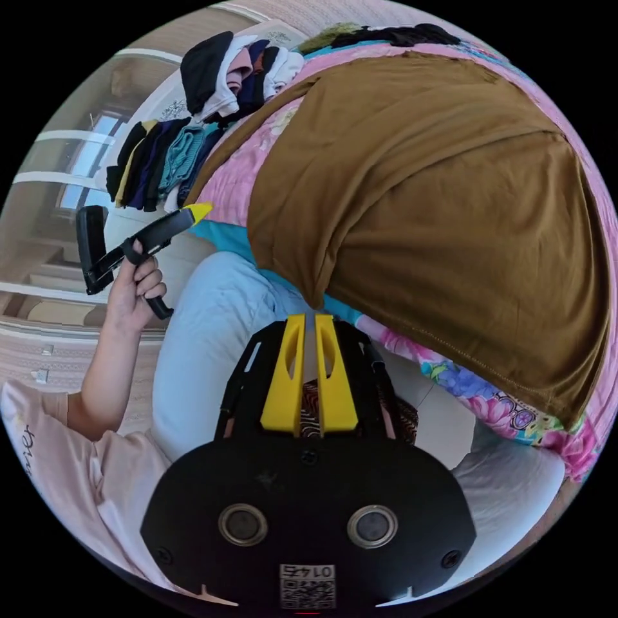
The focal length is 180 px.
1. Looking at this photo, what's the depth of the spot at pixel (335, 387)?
71 millimeters
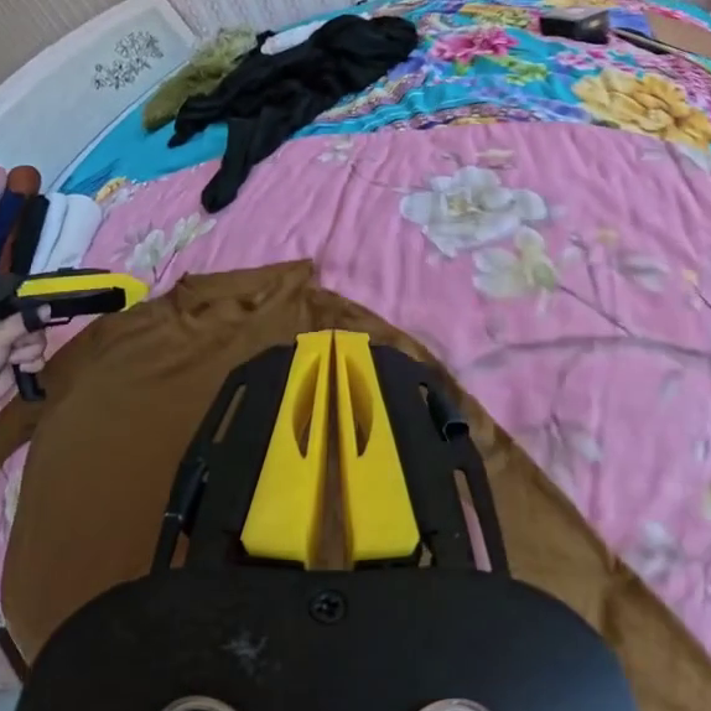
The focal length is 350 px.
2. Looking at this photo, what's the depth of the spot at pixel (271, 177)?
392 millimeters
